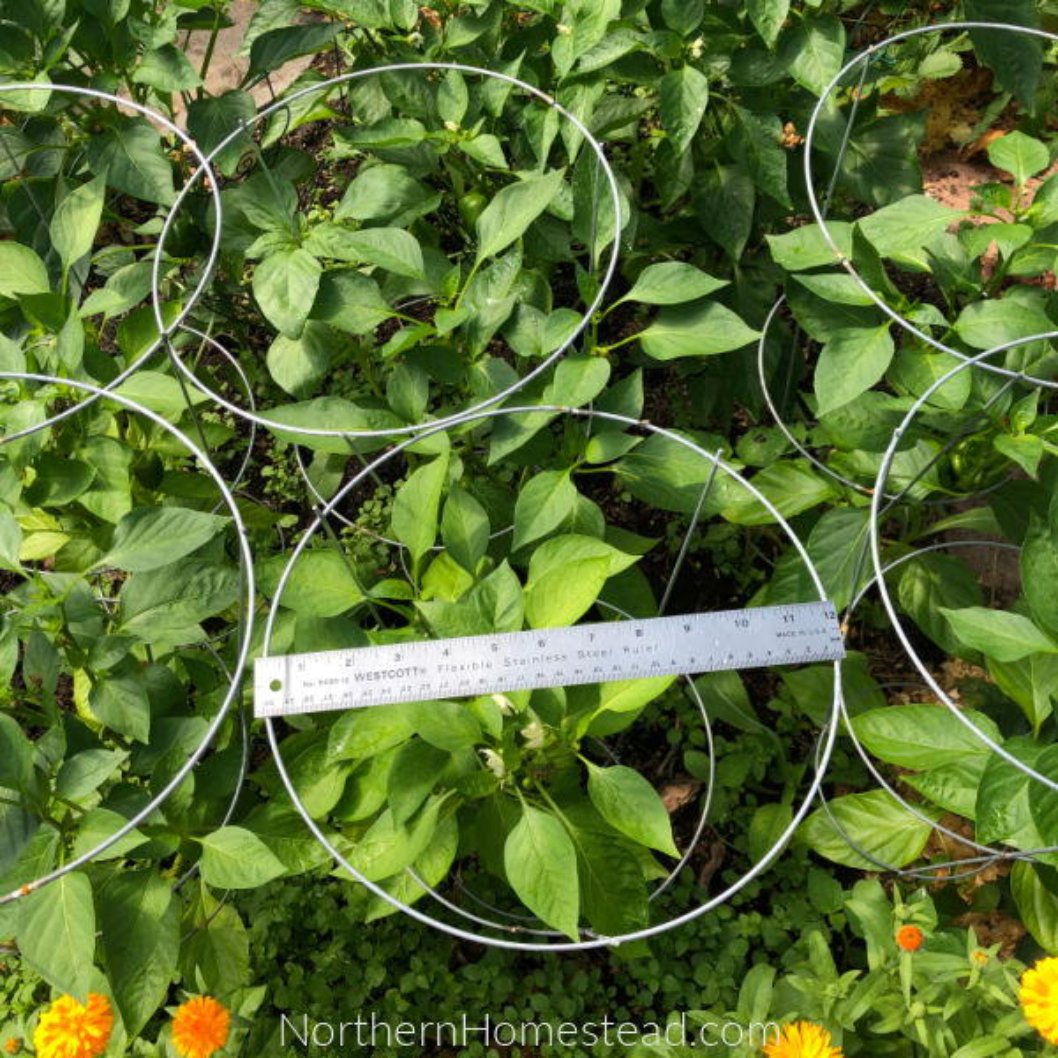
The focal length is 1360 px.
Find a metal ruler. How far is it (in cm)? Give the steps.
Position in the image: (545, 656)
Opposite edges: (254, 688), (836, 630)
Span in pixels = sqrt((836 - 254)**2 + (688 - 630)**2) = 585 px
Physical span ~ 30.5 cm
Distance = focal length * physical span / span in pixels = 1360 * 30.5 / 585 = 70.9 cm
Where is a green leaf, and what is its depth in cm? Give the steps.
Position in the image: (140, 942)
Opposite edges: (140, 871), (140, 1030)
Span in pixels = 1030 - 871 = 159 px
Physical span ~ 8.6 cm
Distance = focal length * physical span / span in pixels = 1360 * 8.6 / 159 = 73.6 cm
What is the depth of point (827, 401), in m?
0.816
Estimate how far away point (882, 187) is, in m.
0.995
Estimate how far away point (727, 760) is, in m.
0.968
